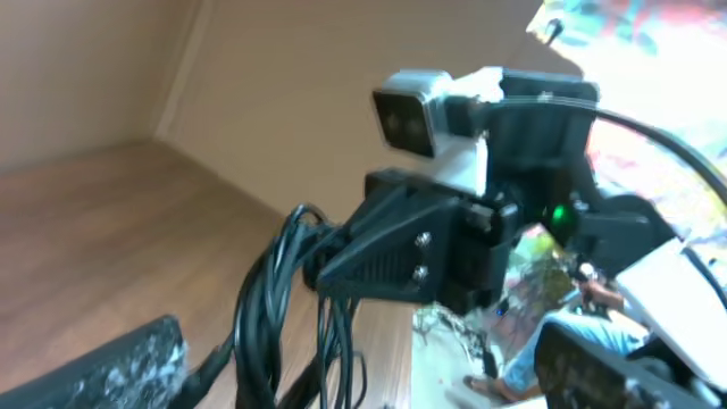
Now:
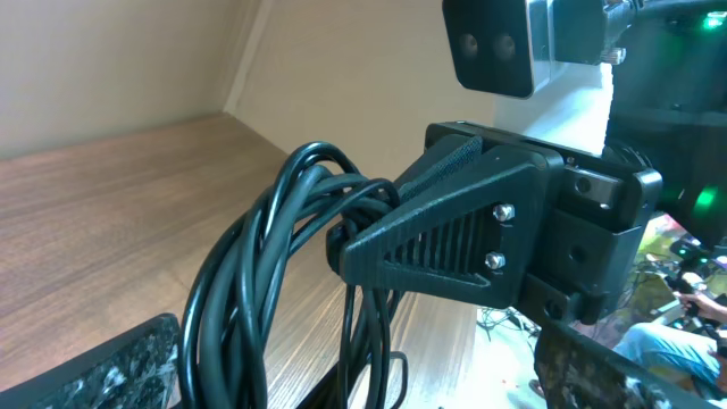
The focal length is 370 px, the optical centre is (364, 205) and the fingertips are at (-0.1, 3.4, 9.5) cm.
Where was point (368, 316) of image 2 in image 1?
[336, 320]
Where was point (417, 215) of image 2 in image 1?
[367, 245]
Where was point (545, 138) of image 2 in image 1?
[447, 183]
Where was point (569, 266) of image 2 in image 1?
[468, 272]
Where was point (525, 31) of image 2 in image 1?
[424, 120]
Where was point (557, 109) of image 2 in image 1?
[452, 164]
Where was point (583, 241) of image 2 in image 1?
[475, 254]
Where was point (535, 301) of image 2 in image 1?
[449, 297]
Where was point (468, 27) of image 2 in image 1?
[392, 111]
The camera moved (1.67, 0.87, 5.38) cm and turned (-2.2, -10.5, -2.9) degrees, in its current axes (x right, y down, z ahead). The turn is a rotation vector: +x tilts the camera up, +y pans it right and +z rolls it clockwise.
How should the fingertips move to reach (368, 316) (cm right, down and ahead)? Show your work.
In image 1: (336, 320)
Lens distortion: small
Without the rotation = (336, 320) rotated by (2.2, 10.5, 2.9) degrees = (399, 305)
Shift in x = 399 - 368 = 31 px
Pixels from centre = 399 - 364 = 35 px
Depth = (focal length * move right - pixels from centre * move ahead) / shift = (370 * 1.67 - 35 * 5.38) / 31 = (617.9 - 188.3) / 31 = 429.6 / 31 = 13.9 cm
Right of the camera = (x - centre x) * depth / focal length = (368 - 364) * 13.9 / 370 = 0.2 cm
Down from the camera = (y - centre y) * depth / focal length = (316 - 205) * 13.9 / 370 = 4.2 cm
From the fingertips = (right, down, depth) - fingertips = (0.2, 4.2, 13.9) - (-0.1, 3.4, 9.5) = (0.3, 0.8, 4.4) cm
Would the fingertips close on that exact spot? no
